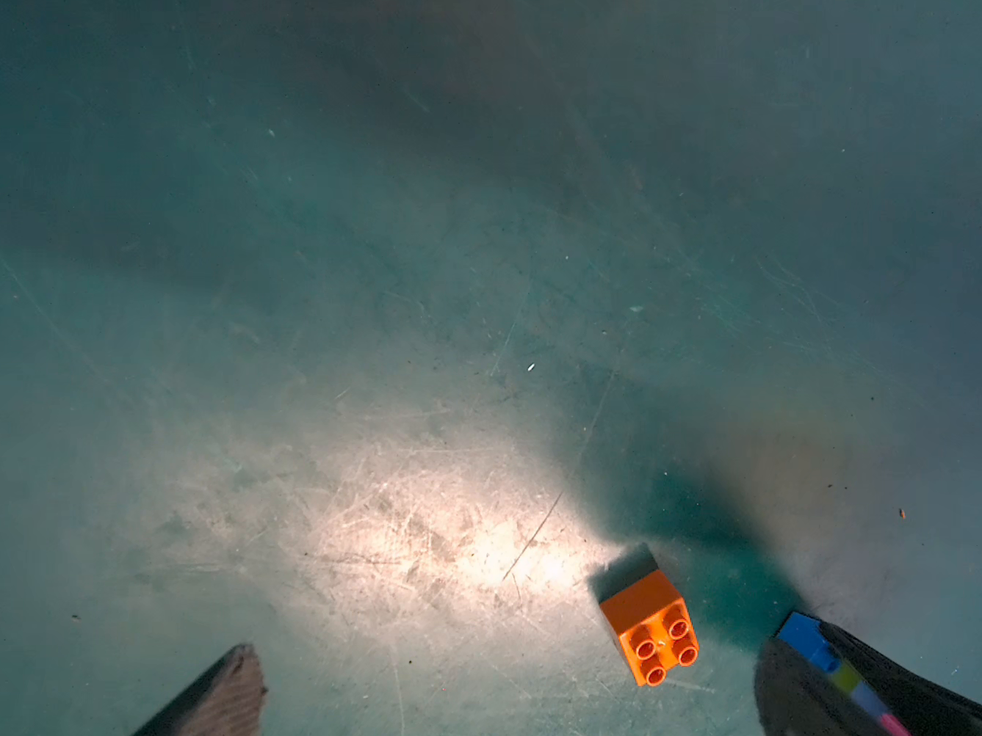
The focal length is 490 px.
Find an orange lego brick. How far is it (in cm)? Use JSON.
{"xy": [645, 613], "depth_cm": 20.9}
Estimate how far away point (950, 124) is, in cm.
19.9
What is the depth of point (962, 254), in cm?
21.9
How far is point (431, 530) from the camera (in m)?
0.19
